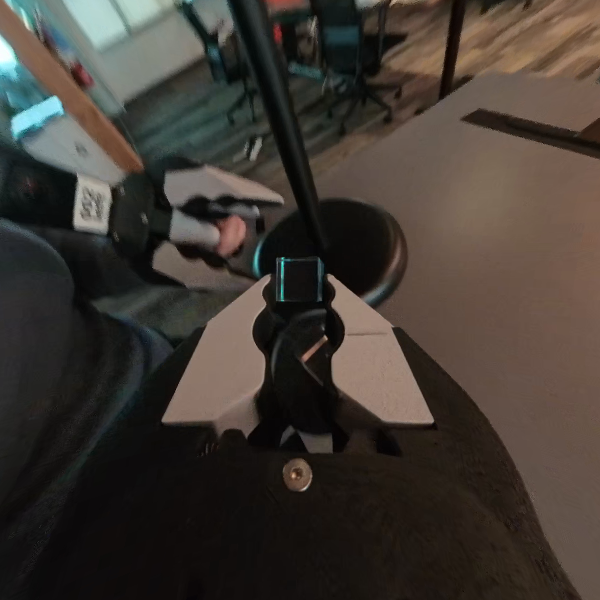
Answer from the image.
Tell me which of the spot at <354, 55> and the spot at <386, 67> sits nearer to the lens. Answer: The spot at <354, 55>.
Assess if the spot at <264, 181> is at a larger distance from the camera than the spot at <543, 324>. Write 1 for yes and 0 for no. Answer: 1
For the spot at <62, 342> and the spot at <591, 198>, which is farther from the camera? Answer: The spot at <591, 198>.
If I'm looking through this camera, how far away is the spot at <379, 385>? Answer: 0.073m.
